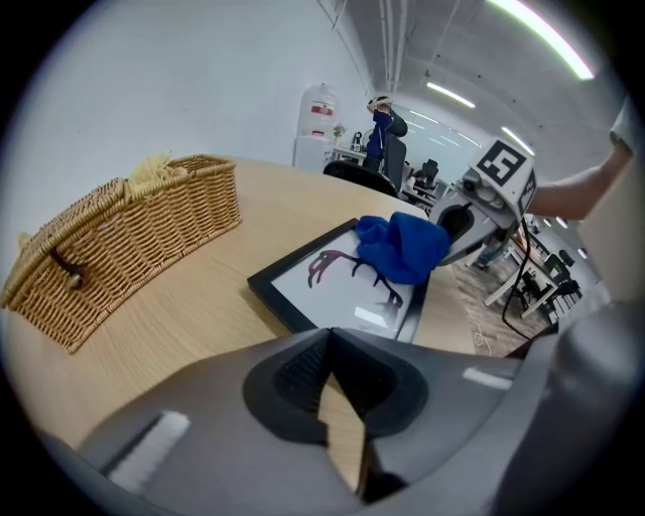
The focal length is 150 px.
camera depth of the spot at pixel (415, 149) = 348.3 centimeters
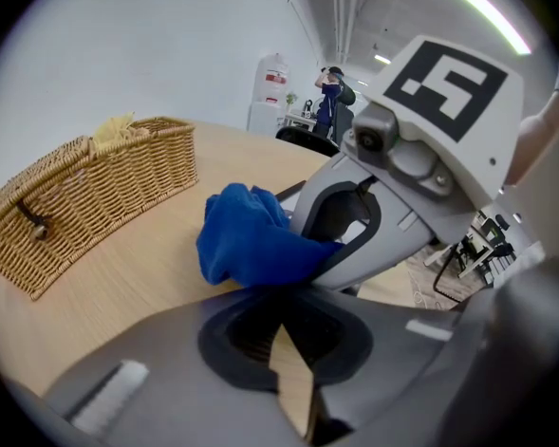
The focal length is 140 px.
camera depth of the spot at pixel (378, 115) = 7.3 centimeters
